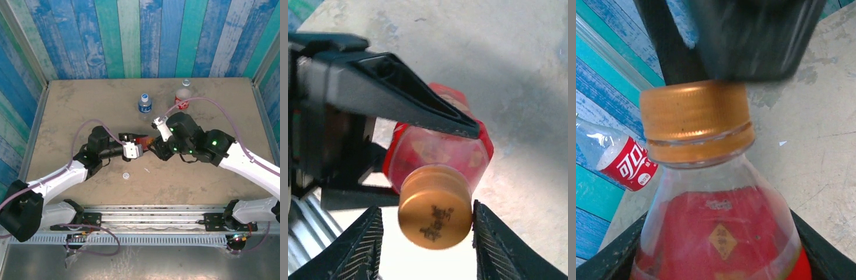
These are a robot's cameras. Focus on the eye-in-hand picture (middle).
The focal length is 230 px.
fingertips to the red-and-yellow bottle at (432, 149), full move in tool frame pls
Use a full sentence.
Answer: Reaching the red-and-yellow bottle at (432, 149) means the fingers travel 0.3 cm right, 1.4 cm up and 3.1 cm forward.
